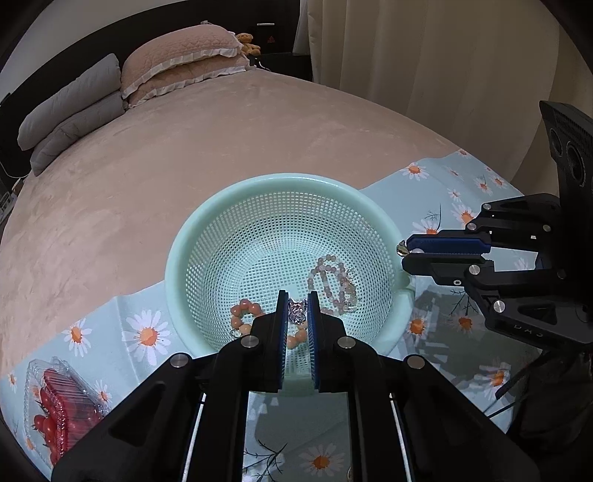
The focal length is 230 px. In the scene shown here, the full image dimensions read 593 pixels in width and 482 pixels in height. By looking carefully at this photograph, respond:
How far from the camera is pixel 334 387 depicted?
6.7 centimetres

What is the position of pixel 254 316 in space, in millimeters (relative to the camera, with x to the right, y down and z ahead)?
(-41, 72, 210)

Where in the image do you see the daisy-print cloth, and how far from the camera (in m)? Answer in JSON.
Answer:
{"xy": [145, 334], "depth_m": 0.191}

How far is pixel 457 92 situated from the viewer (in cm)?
68.7

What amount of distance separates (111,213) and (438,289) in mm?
517

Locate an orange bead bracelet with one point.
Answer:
(245,310)

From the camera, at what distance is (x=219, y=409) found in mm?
47

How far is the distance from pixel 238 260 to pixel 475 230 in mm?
233

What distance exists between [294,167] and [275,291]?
220 millimetres

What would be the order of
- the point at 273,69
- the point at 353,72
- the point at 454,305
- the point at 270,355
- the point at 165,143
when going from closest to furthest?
the point at 270,355, the point at 454,305, the point at 165,143, the point at 353,72, the point at 273,69

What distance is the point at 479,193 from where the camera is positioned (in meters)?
0.366

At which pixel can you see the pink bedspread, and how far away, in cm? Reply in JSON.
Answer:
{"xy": [148, 167], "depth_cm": 38.0}

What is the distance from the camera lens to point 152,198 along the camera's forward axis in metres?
0.321

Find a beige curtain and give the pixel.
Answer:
(426, 56)

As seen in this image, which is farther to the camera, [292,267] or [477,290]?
[292,267]

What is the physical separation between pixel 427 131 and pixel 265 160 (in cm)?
50.8

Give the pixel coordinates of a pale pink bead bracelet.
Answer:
(334,278)

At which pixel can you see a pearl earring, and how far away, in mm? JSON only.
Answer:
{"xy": [401, 249], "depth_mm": 141}

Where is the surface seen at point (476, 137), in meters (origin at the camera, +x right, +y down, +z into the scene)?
(0.849, -0.490, 0.744)

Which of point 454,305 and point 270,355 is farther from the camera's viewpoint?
point 454,305

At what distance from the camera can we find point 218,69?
2.870ft

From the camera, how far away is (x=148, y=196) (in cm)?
32.5

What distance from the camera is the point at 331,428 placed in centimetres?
15.6
